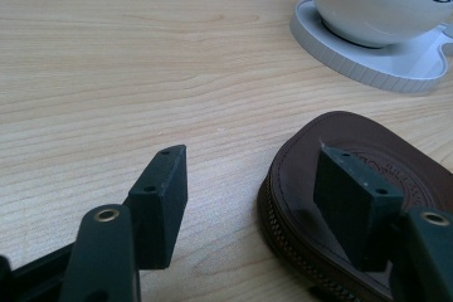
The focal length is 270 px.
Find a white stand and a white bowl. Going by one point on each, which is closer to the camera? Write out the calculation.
White stand: at (404, 67), depth ~ 26.1 cm
White bowl: at (375, 23), depth ~ 23.5 cm
Depths: 23.5 < 26.1
Answer: white bowl
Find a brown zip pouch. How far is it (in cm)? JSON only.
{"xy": [300, 237], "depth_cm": 10.7}
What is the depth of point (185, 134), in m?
0.165
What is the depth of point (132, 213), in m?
0.072
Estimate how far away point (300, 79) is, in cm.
23.1
